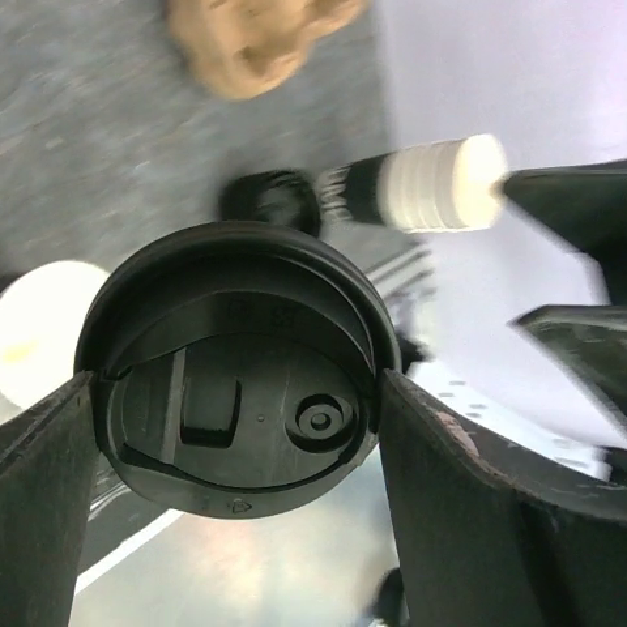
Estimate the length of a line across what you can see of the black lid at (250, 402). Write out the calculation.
Physical span ≈ 8.0 cm
Opposite edges: (200, 227), (281, 510)
Span in pixels = sqrt((281 - 200)^2 + (510 - 227)^2) = 294 px
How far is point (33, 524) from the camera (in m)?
0.098
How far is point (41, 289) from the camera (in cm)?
32.5
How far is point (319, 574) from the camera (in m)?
0.724
